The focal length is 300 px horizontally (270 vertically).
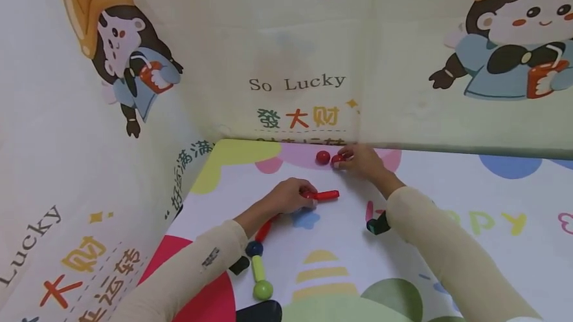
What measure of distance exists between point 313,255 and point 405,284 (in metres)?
0.171

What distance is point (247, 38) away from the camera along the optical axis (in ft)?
1.927

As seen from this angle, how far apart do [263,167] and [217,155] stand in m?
0.131

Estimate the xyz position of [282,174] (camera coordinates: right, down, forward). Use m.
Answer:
(-0.009, 0.036, 0.722)

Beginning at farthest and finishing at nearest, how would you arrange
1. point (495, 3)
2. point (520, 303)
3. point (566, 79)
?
point (566, 79), point (495, 3), point (520, 303)

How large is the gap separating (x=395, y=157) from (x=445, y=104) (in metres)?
0.169

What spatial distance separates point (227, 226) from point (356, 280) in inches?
9.98

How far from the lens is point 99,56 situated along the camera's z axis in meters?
0.527

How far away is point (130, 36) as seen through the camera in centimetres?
64.0

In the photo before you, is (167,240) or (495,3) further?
(167,240)

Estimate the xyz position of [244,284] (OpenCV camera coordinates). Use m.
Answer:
(-0.074, 0.249, 0.551)

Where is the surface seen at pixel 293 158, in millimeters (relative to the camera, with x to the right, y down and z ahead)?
(19, -8, 741)

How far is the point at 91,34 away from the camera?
0.509 meters

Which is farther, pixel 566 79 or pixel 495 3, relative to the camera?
pixel 566 79

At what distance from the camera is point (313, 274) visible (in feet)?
1.777

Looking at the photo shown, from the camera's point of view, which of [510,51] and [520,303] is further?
[510,51]

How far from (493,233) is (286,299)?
0.410m

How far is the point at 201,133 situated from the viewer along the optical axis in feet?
2.933

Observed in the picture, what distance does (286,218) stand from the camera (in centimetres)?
63.3

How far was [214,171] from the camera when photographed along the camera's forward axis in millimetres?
743

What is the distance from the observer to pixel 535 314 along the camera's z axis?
0.296 meters

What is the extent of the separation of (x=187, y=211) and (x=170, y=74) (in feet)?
1.184

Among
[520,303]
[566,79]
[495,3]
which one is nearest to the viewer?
[520,303]
